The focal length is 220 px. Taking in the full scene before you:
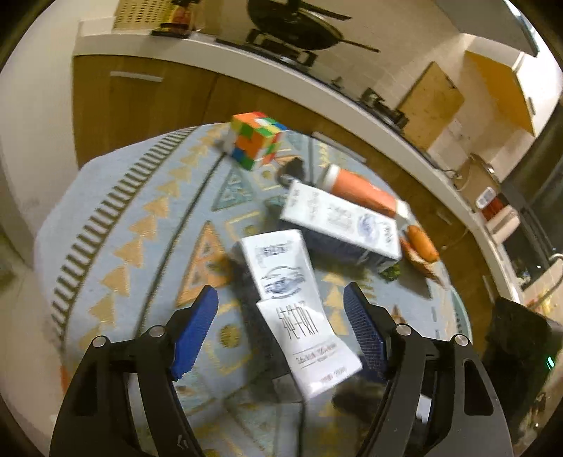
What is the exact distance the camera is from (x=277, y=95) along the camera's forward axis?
355mm

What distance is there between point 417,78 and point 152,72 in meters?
1.100

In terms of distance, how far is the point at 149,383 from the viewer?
1.79 inches

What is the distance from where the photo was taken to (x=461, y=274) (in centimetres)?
68.0

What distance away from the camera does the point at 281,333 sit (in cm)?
13.8

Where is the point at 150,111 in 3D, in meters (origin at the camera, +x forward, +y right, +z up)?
(0.350, -0.283, 0.262)

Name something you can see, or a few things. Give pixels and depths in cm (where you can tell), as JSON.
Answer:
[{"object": "orange tube", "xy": [358, 190], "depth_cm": 25.2}, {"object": "blue patterned tablecloth", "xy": [141, 228], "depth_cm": 16.0}, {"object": "kitchen counter", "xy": [351, 105], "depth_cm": 36.4}, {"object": "green scrap", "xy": [390, 272]}, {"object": "green light", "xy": [550, 362]}, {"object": "colour cube", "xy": [257, 139], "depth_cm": 23.7}]

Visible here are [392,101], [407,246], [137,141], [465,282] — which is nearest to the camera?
[407,246]

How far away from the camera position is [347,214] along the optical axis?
0.215 metres

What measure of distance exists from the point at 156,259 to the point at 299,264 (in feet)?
0.382

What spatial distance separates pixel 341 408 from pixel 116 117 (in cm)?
61.7

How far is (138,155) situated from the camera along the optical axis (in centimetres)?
20.3

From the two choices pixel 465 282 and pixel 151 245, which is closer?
pixel 151 245

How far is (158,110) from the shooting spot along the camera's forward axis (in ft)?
1.158

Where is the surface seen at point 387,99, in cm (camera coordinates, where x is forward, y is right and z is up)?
(81.3, 51.3, 65.2)

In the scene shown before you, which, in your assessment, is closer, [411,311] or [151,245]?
[151,245]

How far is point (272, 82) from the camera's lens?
329 mm

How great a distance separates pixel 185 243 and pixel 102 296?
8.7 cm
